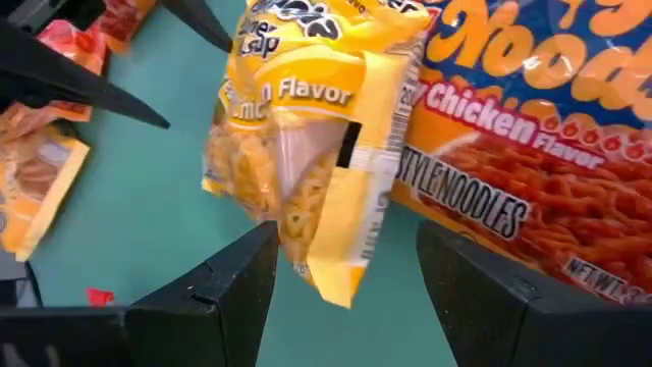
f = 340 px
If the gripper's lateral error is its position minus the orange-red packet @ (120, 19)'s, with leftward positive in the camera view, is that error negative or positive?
Negative.

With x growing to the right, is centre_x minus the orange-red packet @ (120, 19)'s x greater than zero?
Yes.

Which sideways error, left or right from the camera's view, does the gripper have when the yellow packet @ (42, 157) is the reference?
Right.

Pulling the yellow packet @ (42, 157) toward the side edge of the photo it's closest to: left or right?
Left.

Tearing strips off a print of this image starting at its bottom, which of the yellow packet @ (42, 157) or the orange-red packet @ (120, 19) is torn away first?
The yellow packet.

